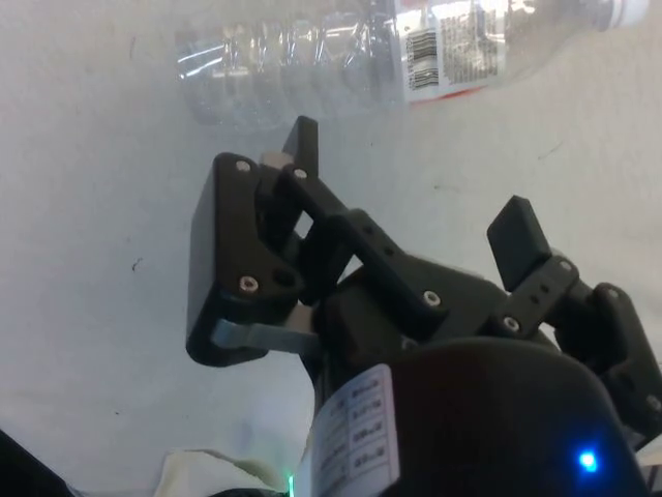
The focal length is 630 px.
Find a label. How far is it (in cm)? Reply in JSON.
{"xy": [451, 38], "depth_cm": 28.7}
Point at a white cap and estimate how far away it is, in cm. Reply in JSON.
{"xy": [622, 15], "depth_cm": 29.9}
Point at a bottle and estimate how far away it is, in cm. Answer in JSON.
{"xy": [263, 62], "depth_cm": 29.2}
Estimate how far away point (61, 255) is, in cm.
45.5
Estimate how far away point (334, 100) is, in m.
0.31
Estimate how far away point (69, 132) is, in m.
0.38
